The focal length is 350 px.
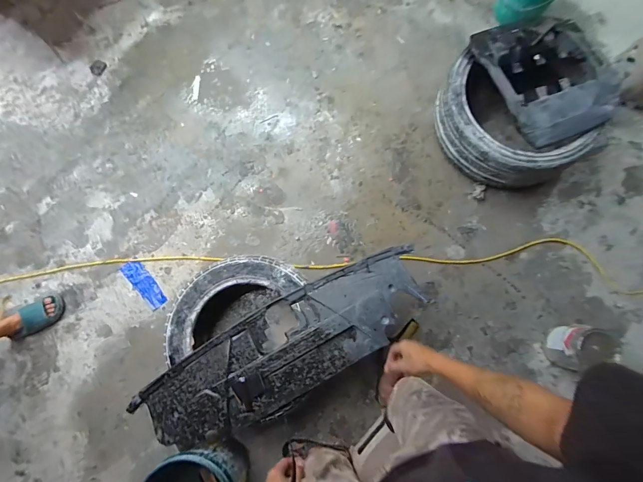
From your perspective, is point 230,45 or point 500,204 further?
point 230,45

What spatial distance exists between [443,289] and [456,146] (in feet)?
1.939

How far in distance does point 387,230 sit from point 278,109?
29.62 inches

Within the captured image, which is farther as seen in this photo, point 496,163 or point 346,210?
point 346,210

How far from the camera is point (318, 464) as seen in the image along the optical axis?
843 millimetres

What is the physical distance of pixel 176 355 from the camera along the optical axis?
1.242m

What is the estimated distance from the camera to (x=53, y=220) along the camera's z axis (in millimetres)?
1558

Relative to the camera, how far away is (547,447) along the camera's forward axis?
0.442 m

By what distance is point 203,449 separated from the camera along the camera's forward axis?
1153mm

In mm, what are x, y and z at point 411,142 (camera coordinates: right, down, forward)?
(409, -445, 1582)

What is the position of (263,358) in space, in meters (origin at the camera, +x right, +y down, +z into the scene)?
(-0.205, 0.414, 1.227)

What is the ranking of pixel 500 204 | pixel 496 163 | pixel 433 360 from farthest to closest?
pixel 500 204, pixel 496 163, pixel 433 360

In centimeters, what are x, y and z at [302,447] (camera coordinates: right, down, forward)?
(-7.3, 78.4, 132.3)

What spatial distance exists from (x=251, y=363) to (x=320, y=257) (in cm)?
50.9

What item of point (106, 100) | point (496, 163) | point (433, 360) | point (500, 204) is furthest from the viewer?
point (106, 100)

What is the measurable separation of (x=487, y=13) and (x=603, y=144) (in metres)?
0.828

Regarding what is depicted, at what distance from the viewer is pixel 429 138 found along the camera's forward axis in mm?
1576

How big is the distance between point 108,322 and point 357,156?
4.243 ft

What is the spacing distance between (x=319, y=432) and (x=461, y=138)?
4.230 feet

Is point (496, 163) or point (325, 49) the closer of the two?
point (496, 163)

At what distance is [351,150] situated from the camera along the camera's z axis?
1.584m

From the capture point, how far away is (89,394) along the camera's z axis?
143.1 centimetres

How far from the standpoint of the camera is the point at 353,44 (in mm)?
1689
